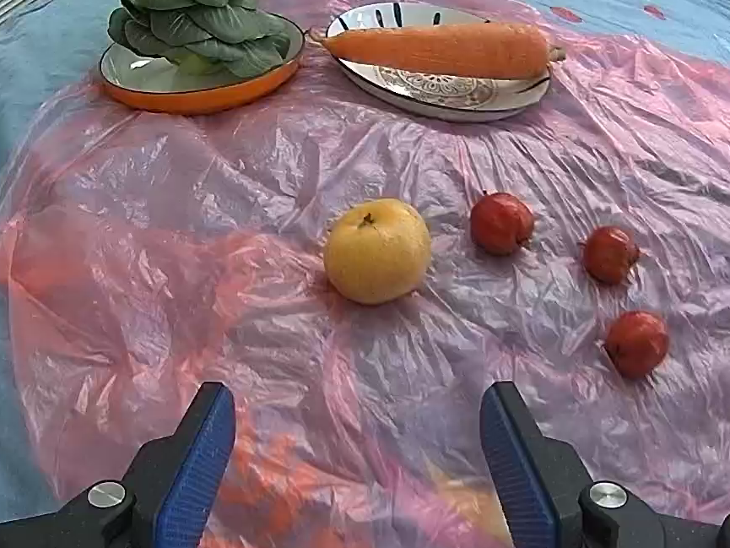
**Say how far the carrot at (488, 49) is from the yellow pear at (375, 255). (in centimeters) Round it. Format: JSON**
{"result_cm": 24}

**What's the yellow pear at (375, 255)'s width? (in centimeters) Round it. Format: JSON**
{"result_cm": 5}

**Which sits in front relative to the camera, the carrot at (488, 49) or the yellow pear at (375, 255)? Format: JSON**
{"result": "yellow pear"}

